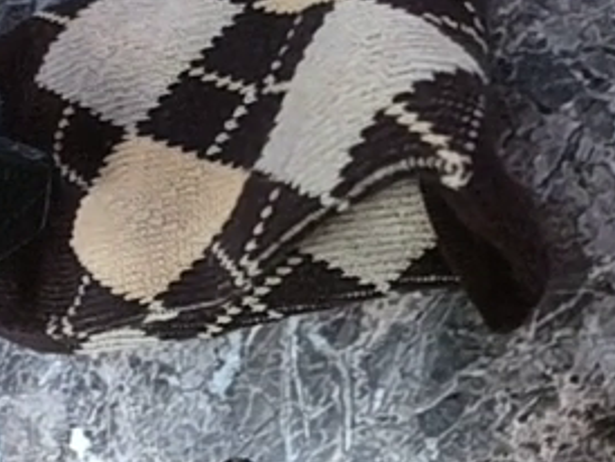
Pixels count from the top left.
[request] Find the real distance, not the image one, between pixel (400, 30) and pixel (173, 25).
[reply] 2 in
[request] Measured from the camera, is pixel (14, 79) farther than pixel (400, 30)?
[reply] yes
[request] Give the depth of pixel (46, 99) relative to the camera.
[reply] 7 in
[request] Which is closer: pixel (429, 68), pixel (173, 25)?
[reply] pixel (429, 68)
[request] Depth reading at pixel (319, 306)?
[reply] 6 in
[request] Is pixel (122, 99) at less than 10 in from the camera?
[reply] yes
